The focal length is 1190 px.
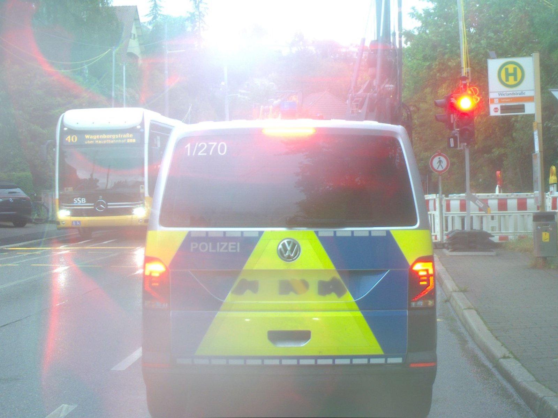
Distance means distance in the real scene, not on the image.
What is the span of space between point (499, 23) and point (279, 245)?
28516 millimetres

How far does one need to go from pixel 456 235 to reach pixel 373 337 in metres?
15.8

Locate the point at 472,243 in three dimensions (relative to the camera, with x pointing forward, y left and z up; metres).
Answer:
(22.17, -3.59, -0.63)

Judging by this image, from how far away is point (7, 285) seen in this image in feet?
57.1

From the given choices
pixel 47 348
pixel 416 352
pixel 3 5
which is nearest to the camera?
pixel 416 352

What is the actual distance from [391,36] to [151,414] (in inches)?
1998

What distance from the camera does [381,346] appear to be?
22.9 feet

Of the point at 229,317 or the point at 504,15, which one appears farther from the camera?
the point at 504,15

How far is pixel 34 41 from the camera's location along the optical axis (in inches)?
1900

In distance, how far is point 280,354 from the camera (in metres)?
6.97

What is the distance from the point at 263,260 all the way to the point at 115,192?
24197 millimetres

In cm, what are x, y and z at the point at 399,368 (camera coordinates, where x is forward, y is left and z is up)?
(702, -71, -93)

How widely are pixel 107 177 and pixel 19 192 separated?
13.9ft

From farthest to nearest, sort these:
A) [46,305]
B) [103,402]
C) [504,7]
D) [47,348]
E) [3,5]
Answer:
[3,5] → [504,7] → [46,305] → [47,348] → [103,402]

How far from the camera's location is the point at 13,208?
36.2 m

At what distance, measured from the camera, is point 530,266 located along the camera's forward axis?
63.9 ft

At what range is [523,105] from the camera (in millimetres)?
19031

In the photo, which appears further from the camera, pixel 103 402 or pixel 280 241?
pixel 103 402

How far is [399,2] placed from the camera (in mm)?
57958

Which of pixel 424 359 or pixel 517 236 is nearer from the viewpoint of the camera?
pixel 424 359

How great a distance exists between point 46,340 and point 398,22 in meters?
47.9

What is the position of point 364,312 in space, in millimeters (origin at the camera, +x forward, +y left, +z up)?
(6993, -502, -604)

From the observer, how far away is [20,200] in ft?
120
